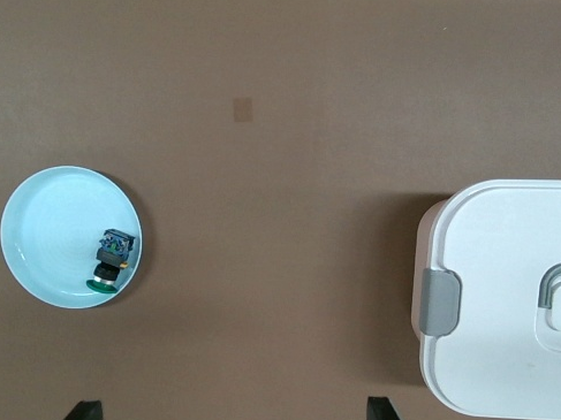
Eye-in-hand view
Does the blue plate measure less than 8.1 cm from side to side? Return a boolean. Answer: False
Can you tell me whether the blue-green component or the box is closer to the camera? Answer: box
